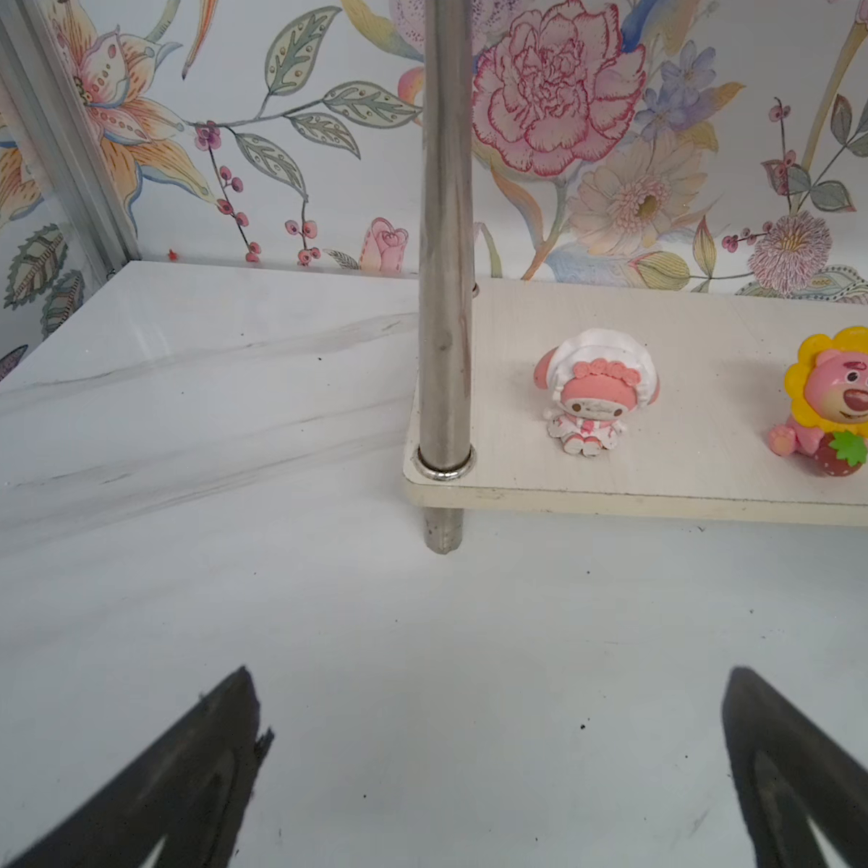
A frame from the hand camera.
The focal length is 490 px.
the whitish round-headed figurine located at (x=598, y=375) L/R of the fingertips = right
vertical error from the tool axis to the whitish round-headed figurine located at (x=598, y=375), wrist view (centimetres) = up 0.7
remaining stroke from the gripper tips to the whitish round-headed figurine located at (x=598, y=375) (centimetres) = 14.3
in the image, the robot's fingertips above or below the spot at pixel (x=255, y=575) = below
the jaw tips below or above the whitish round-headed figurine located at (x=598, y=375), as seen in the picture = below
